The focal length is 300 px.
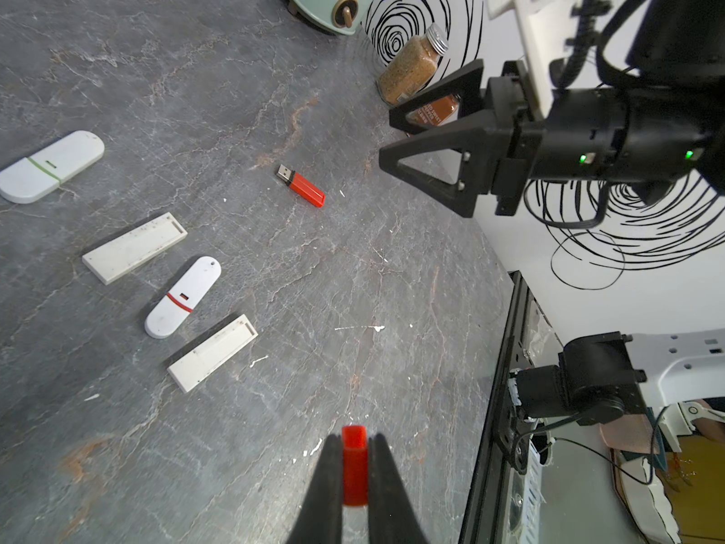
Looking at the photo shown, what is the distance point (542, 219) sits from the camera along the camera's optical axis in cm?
62.8

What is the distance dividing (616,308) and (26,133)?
2.862 ft

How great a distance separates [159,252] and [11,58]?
13.6 centimetres

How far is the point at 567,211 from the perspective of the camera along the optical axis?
1.986ft

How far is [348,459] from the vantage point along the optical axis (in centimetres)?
8.7

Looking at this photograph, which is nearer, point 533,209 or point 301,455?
point 301,455

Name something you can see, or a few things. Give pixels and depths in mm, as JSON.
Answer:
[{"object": "red cap", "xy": [355, 471], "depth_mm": 85}]

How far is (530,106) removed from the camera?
0.196 meters

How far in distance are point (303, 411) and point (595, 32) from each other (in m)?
0.306

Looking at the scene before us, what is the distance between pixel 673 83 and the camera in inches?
7.43

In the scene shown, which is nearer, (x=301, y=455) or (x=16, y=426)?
(x=16, y=426)

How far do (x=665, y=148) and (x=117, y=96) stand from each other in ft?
1.218

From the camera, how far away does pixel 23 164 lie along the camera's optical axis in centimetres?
15.8

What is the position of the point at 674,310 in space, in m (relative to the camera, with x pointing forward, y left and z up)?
(0.601, -0.597, -0.070)

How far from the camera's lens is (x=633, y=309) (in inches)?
24.85

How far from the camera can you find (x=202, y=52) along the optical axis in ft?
0.932

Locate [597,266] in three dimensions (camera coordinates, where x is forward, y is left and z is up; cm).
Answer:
(62.4, -47.0, 0.9)

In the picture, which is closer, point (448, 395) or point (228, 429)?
point (228, 429)
